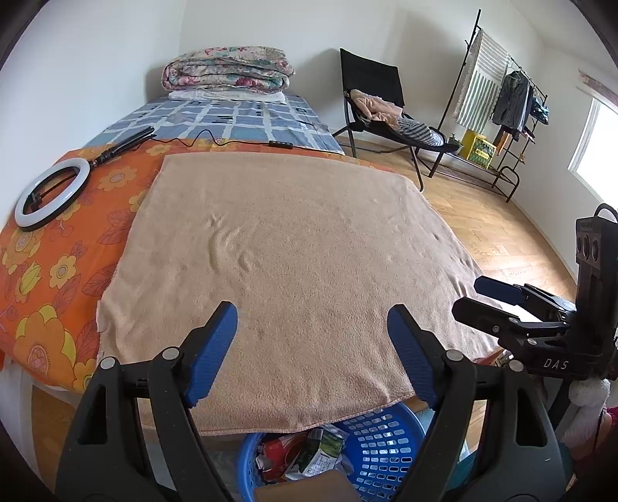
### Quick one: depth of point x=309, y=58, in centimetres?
139.2 cm, roughly.

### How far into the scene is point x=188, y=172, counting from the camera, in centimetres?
Its depth is about 42.5 cm.

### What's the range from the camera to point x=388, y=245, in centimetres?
40.4 cm or so.

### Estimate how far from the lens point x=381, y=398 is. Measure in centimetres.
It's about 21.6 cm away.

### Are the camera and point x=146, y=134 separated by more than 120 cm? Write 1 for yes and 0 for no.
0

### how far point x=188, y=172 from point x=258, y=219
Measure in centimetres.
Somewhere around 20.4 cm.

